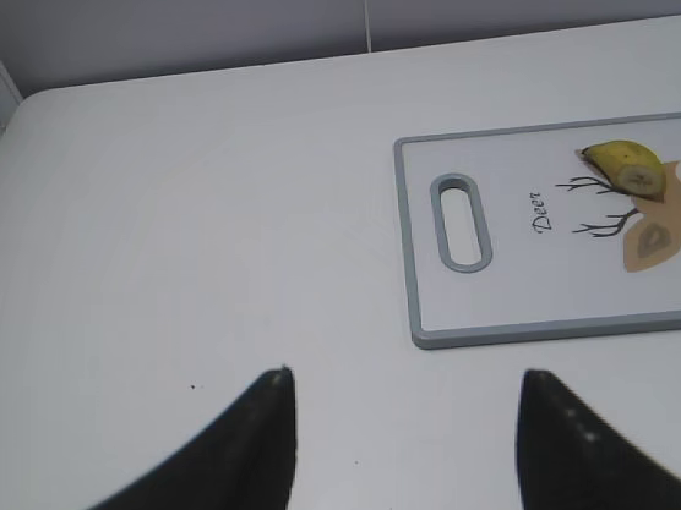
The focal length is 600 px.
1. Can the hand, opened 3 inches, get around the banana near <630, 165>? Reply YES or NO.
YES
